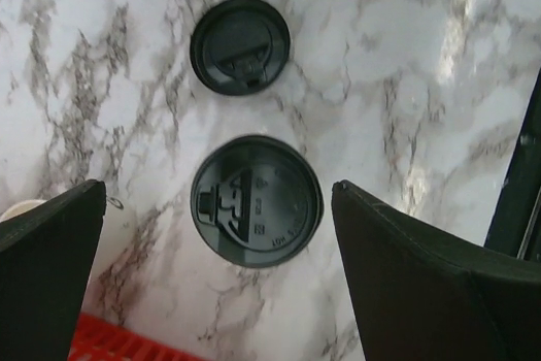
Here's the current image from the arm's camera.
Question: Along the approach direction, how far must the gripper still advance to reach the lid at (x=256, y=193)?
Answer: 6.1 centimeters.

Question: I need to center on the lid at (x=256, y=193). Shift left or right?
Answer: Right.

